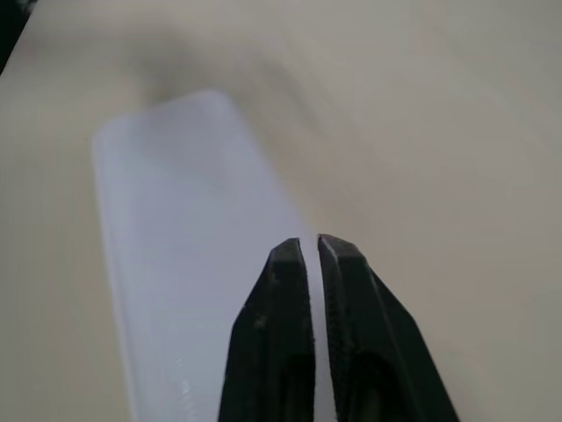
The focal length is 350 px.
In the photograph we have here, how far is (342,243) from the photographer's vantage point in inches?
3.41

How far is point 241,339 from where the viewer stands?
0.213 ft

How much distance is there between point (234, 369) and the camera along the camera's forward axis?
6.1 cm

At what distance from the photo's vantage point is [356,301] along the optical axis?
6.8 centimetres

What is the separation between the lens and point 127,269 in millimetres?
187

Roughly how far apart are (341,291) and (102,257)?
0.540ft

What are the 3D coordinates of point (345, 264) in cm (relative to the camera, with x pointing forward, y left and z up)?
(7.6, -1.5, -1.1)

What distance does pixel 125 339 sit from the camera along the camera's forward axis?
16.5cm

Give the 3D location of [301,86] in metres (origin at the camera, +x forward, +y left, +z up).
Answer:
(0.271, -0.019, 0.098)

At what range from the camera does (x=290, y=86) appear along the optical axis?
0.272 m

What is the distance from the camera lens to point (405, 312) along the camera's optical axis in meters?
0.068

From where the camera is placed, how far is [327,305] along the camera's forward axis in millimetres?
80

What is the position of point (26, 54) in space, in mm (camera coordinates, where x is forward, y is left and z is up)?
(319, 232, 147)
